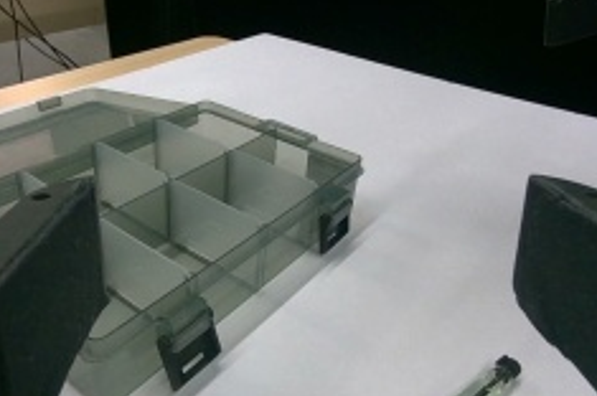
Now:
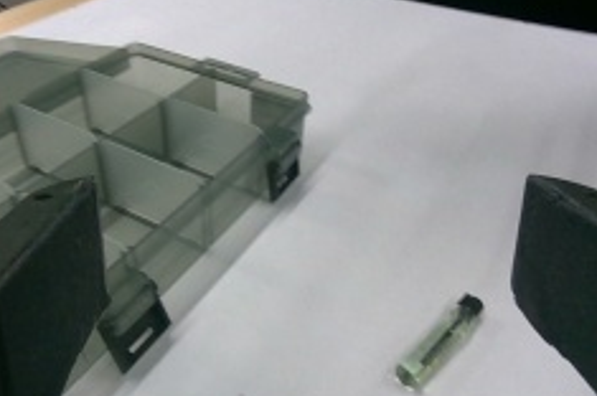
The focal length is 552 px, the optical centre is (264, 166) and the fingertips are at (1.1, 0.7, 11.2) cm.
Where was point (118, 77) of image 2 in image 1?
[189, 128]
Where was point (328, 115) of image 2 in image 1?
[379, 181]
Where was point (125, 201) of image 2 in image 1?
[186, 239]
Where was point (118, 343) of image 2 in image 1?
[173, 361]
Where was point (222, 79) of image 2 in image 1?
[283, 139]
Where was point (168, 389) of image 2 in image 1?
out of view
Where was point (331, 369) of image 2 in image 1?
out of view
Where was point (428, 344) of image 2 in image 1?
out of view
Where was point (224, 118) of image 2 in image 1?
[283, 171]
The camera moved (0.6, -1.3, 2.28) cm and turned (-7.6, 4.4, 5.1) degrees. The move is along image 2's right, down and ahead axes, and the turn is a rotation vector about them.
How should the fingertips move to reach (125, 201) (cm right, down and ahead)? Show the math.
Same point in image 1: (186, 239)
Lens distortion: small
Corrected for the turn = (186, 239) rotated by (7.6, -4.4, -5.1) degrees = (147, 174)
Shift in y = 174 − 201 = -27 px
Pixels from centre = 174 − 166 = 8 px
Depth = (focal length × move down − pixels from centre × move ahead) / shift = (552 × (-1.3) − 8 × 2.28) / (-27) = (-717.6 − 18.24) / (-27) = -735.84 / (-27) = 27.3 cm
Right of the camera = (x − centre x) × depth / focal length = (125 − 264) × 27.3 / 552 = -6.9 cm
Down from the camera = (y − centre y) × depth / focal length = (201 − 166) × 27.3 / 552 = 1.7 cm
Offset = (right, down, depth) − fingertips = (-6.9, 1.7, 27.3) − (1.1, 0.7, 11.2) = (-8.0, 1.0, 16.1) cm
Between the fingers? no
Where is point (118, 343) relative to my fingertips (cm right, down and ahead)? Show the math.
Same point in image 1: (173, 361)
Lens distortion: small
Corrected for the turn = (173, 361) rotated by (7.6, -4.4, -5.1) degrees = (147, 293)
Shift in y = 293 − 343 = -50 px
Pixels from centre = 293 − 166 = 127 px
Depth = (focal length × move down − pixels from centre × move ahead) / shift = (552 × (-1.3) − 127 × 2.28) / (-50) = (-717.6 − 289.56) / (-50) = -1007.16 / (-50) = 20.1 cm
Right of the camera = (x − centre x) × depth / focal length = (118 − 264) × 20.1 / 552 = -5.3 cm
Down from the camera = (y − centre y) × depth / focal length = (343 − 166) × 20.1 / 552 = 6.4 cm
Offset = (right, down, depth) − fingertips = (-5.3, 6.4, 20.1) − (1.1, 0.7, 11.2) = (-6.4, 5.7, 8.9) cm
Between the fingers? no
